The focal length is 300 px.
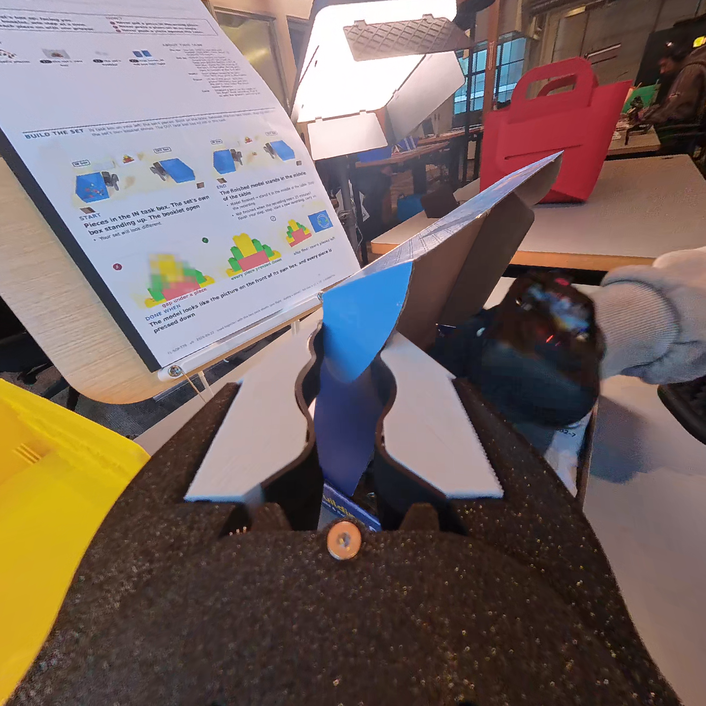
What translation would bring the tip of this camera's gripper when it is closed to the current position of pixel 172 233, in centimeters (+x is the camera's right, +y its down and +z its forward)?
(-18.9, -11.1, 15.8)

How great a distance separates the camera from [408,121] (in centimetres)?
60.9

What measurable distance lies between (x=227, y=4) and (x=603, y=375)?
203.49 inches

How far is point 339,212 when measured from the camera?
0.779 metres

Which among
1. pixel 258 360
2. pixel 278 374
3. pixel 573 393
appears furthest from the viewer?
pixel 258 360

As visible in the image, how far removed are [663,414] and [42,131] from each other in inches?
28.21

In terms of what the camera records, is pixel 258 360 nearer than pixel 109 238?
No

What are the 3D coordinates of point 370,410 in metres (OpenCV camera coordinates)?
(0.008, 0.026, 0.135)

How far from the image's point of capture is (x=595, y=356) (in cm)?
12.7

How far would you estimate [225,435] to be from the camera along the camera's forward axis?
0.076m

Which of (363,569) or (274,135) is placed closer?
(363,569)

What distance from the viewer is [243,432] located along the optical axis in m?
0.077

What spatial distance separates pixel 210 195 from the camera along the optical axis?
0.333m

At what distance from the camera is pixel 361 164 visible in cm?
294.1

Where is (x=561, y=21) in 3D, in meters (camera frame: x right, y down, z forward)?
(3.440, -5.464, 4.882)

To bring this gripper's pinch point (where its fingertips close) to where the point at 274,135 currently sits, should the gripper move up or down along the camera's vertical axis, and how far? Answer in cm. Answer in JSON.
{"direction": "up", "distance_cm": 26.4}

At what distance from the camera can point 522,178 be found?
206 mm

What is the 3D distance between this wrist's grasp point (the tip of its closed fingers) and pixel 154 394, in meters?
0.261

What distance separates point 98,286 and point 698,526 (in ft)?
1.930

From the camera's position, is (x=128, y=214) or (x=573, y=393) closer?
(x=573, y=393)

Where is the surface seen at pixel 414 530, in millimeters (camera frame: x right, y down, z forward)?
(12, 34, 56)

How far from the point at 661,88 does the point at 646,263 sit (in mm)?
4808

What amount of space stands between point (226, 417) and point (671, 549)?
15.16 inches

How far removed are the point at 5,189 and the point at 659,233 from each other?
1.015 metres

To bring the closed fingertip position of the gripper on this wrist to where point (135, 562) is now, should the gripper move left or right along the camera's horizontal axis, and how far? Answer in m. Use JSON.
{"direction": "left", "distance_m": 0.038}

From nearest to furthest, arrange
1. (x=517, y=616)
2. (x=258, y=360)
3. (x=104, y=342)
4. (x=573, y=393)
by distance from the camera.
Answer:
1. (x=517, y=616)
2. (x=573, y=393)
3. (x=104, y=342)
4. (x=258, y=360)

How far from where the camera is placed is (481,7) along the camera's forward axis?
123.28 inches
